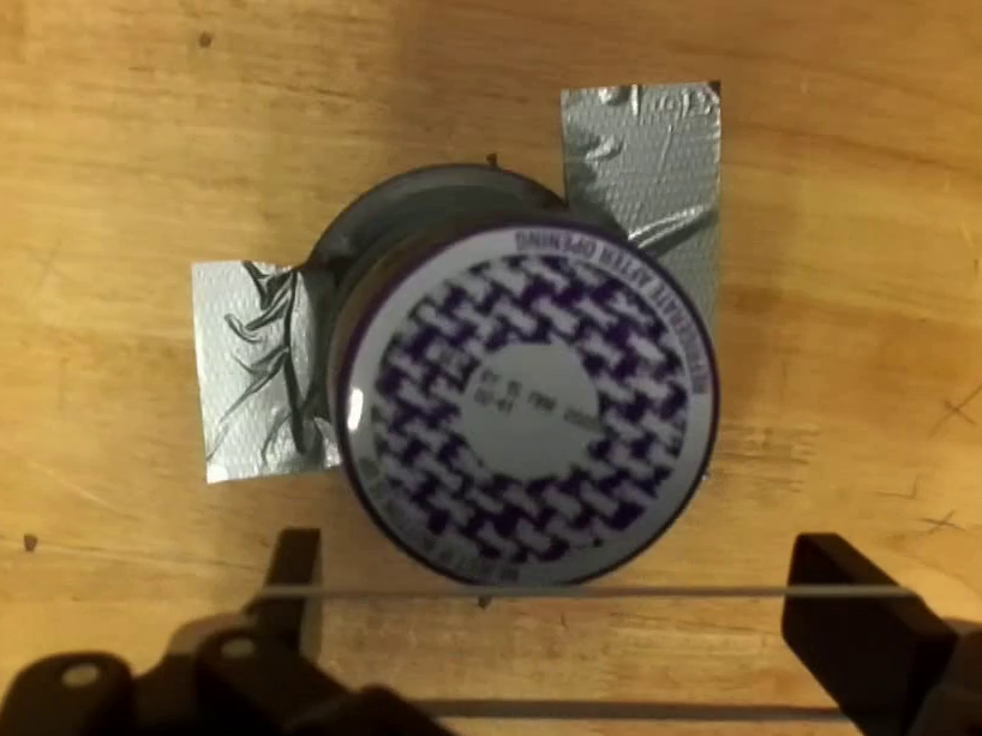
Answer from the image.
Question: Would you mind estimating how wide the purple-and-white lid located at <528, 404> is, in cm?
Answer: About 6.2 cm

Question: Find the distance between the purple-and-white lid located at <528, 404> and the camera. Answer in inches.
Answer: About 5.7 in

